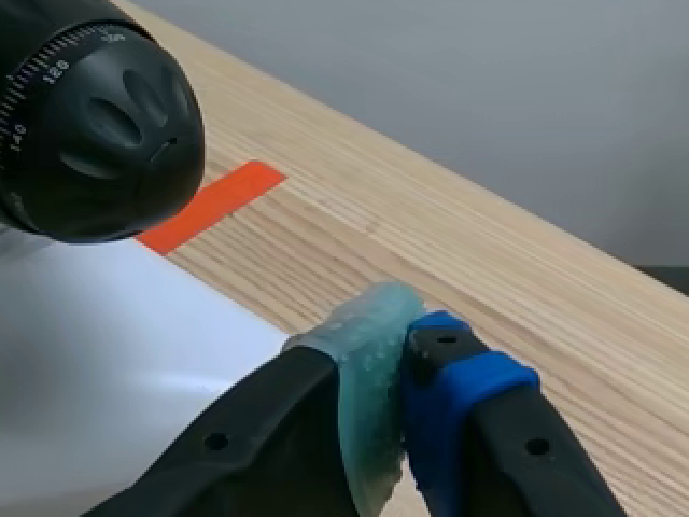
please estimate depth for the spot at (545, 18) 108.3 cm
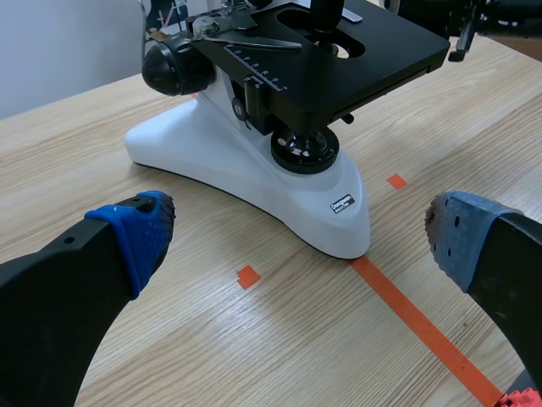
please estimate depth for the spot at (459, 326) 29.5 cm
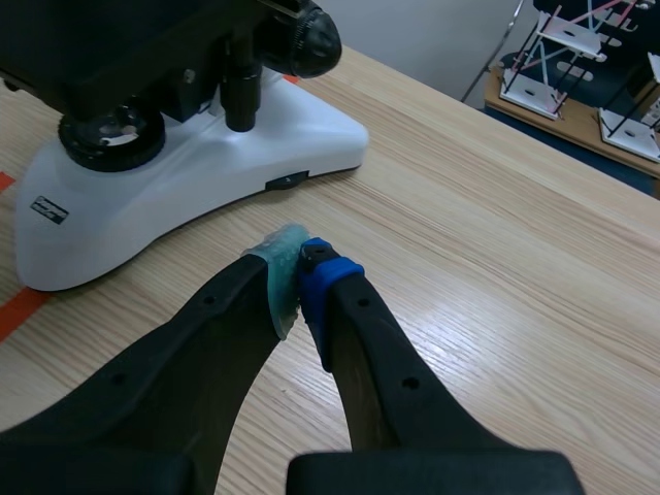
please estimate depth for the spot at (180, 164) 28.4 cm
